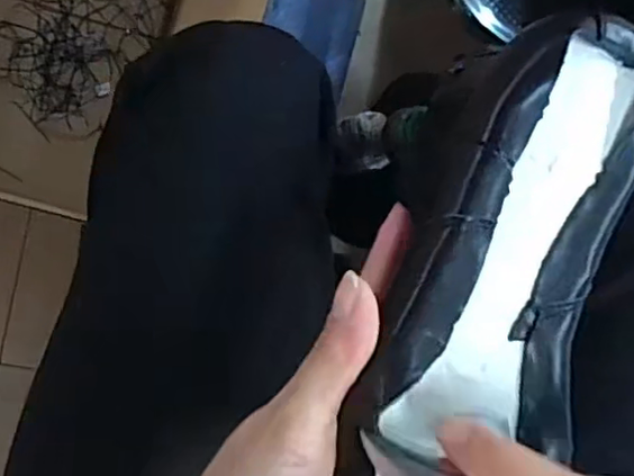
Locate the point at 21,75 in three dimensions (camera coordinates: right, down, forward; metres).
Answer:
(-0.457, -0.251, 0.977)

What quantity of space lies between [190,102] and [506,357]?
0.24 meters

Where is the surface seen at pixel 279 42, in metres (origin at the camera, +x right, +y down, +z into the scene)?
(-0.024, -0.122, 0.411)

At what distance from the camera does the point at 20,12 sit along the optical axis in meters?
0.97

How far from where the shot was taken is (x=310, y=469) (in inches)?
9.64

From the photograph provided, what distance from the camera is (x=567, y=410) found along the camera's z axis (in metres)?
0.27

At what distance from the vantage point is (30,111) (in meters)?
0.99

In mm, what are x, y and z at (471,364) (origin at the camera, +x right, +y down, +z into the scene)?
(52, 42, 254)

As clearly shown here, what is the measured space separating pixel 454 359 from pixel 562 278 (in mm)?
51

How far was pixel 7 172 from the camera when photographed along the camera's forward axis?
989 mm

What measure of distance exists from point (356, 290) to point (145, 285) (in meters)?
0.21

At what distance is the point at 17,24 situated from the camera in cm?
96.6

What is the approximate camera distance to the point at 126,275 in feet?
1.36

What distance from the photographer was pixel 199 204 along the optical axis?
0.42 meters

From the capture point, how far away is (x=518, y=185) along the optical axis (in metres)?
0.27

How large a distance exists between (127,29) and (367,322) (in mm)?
919
